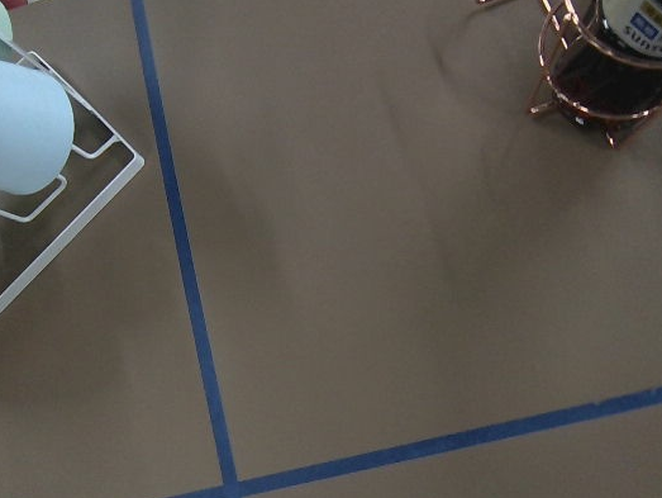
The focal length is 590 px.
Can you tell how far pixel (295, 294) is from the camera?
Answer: Around 15.5in.
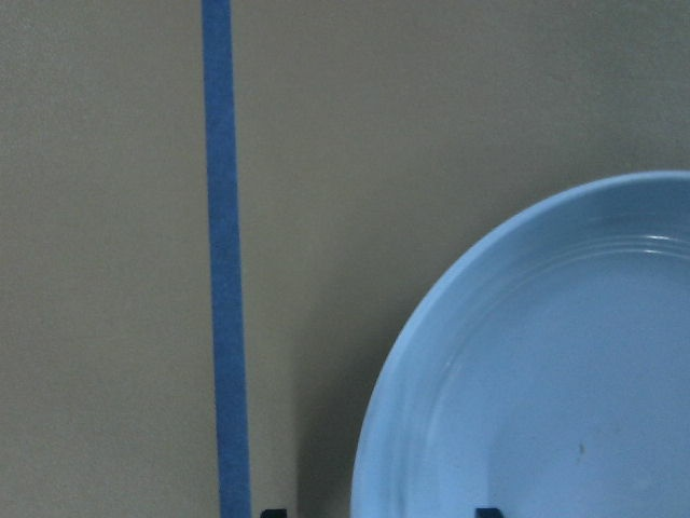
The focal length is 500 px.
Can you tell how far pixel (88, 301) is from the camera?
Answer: Around 6.5in.
